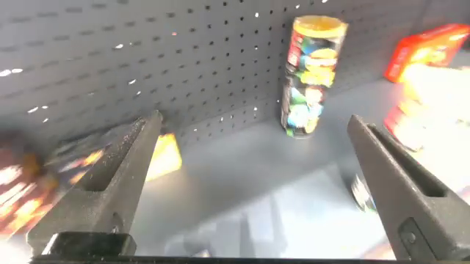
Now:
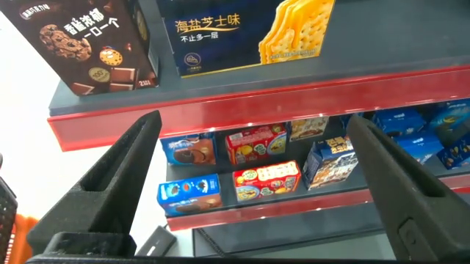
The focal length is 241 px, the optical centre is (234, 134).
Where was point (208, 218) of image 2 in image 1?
out of view
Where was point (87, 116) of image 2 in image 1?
out of view
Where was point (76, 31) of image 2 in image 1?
out of view
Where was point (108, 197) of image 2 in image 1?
on the gripper
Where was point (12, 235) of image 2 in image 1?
out of view
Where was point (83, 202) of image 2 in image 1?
on the gripper
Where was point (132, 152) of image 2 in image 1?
on the gripper
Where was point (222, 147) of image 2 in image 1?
out of view
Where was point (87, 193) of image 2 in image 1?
on the gripper
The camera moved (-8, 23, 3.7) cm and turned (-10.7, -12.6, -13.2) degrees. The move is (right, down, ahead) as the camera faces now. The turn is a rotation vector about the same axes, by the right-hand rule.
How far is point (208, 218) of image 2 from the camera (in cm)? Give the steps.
In image 1: out of view, so can't triangulate
Depth ≈ 55.4 cm
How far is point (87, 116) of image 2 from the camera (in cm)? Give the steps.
In image 1: out of view, so can't triangulate
Depth ≈ 23.2 cm
